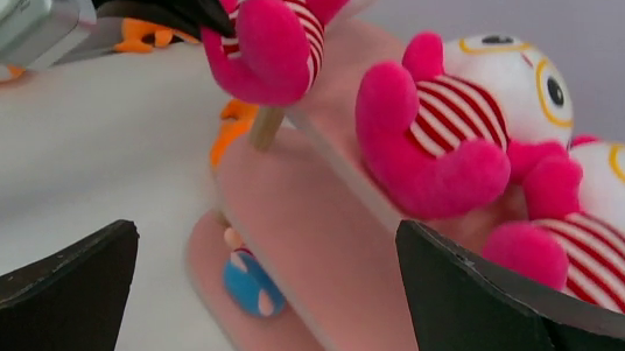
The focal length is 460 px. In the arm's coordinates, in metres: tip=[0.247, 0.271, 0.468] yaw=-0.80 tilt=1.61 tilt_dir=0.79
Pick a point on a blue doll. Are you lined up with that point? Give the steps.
Blue doll: at (252, 280)
Spot straight below the gripper: below the picture
Offset right in the picture: about 0.108 m
Offset up in the picture: about 0.177 m
Picture right, in the arm's axes = (cos(yaw), sin(yaw)) = (cos(-0.80), sin(-0.80)) = (0.697, -0.717)
Picture up, in the arm's axes = (-sin(yaw), cos(yaw)) = (0.717, 0.697)
Move = offset right * picture right + offset up * picture up = 0.108 * (0.697, -0.717) + 0.177 * (0.717, 0.697) = (0.202, 0.046) m
Target = tip + move = (0.247, 0.271) + (0.202, 0.046) = (0.449, 0.317) m
Length of the move = sqrt(0.202^2 + 0.046^2) = 0.207 m
Lined up (within 0.02 m)? 0.207 >= 0.02, so no
